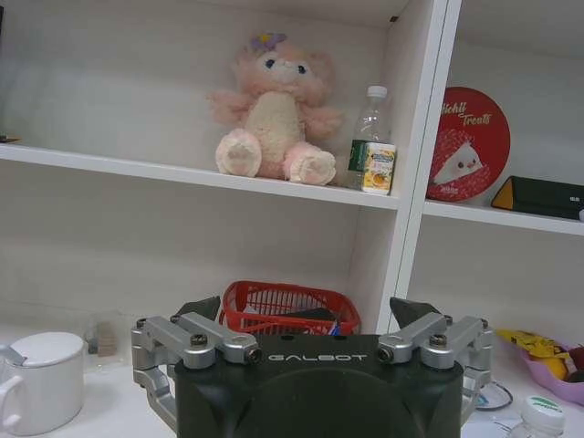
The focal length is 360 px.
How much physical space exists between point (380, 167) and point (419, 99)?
11.3 cm

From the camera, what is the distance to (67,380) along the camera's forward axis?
458 mm

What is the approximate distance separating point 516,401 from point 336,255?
42.8cm

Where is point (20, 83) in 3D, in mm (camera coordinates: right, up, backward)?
(-539, 280, -714)

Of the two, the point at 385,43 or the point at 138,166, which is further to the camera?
the point at 385,43

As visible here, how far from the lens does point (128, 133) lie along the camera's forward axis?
28.88 inches

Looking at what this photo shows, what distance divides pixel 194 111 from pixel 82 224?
13.39 inches

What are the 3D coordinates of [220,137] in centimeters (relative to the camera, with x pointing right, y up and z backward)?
(-13.9, 17.5, -73.9)

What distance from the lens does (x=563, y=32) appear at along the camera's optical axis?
63.2 centimetres

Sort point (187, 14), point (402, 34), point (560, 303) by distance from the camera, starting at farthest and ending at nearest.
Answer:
point (560, 303)
point (187, 14)
point (402, 34)

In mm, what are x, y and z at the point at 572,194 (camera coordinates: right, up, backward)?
(558, 53, -691)

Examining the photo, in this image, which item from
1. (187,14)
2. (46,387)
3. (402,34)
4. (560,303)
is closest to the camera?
(46,387)

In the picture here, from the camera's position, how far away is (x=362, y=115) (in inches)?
24.24

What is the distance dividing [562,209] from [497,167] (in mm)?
145

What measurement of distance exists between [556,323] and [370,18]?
2.613 ft

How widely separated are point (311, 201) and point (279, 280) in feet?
0.62

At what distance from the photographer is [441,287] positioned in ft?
2.65

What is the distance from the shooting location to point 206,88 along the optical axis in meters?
0.72

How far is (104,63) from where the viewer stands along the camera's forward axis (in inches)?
28.01

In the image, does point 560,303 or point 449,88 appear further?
point 560,303

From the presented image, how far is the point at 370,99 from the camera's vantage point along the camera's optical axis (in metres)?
0.61

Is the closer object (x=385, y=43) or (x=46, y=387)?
(x=46, y=387)

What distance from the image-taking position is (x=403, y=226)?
536 millimetres
